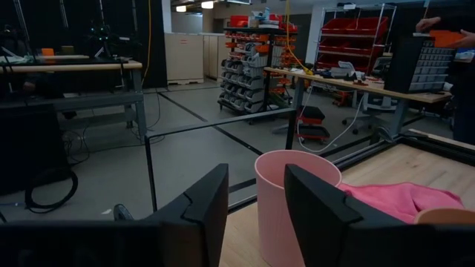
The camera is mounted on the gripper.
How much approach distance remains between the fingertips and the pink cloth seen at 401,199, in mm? about 268 millimetres
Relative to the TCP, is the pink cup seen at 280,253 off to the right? yep
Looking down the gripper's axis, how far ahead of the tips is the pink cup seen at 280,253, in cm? about 8.9 centimetres
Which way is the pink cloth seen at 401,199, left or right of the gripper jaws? right
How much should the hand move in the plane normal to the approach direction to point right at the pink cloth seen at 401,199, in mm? 282 millimetres to the right, 200 millimetres down
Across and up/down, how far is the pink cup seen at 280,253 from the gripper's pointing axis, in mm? 31 millimetres to the right, 137 millimetres down
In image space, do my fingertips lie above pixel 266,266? yep
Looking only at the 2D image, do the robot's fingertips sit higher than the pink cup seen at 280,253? yep
